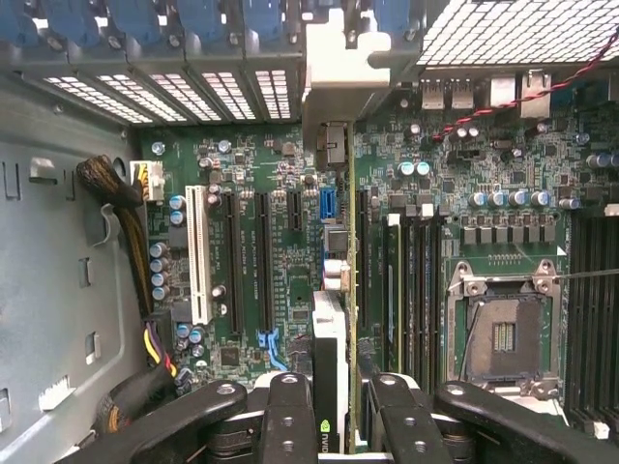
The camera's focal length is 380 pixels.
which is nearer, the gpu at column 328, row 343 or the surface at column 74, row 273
The gpu at column 328, row 343 is nearer the lens.
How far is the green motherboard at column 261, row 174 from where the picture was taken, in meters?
Its depth is about 0.242m.
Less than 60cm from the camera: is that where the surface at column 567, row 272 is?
yes
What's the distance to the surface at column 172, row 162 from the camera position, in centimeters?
Roughly 24.0cm from the viewpoint.
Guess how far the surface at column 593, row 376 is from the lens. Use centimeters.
The camera is 25.5cm from the surface at column 593, row 376.
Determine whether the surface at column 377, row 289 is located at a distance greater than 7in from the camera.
yes
